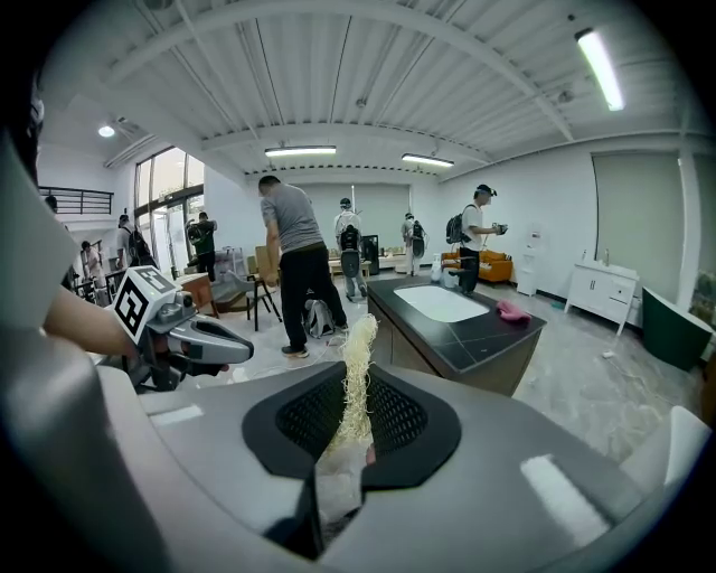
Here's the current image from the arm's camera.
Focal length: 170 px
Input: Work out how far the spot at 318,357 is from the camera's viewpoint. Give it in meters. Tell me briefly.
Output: 1.5 m.
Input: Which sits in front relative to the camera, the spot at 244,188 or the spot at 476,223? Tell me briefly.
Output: Going with the spot at 476,223.
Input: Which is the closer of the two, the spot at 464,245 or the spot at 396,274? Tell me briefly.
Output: Should be the spot at 464,245.
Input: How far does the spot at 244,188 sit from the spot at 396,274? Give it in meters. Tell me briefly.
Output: 4.6 m
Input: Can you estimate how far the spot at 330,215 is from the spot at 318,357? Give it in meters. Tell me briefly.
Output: Approximately 3.9 m.
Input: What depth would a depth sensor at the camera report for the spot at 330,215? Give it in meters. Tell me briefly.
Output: 4.4 m from the camera.
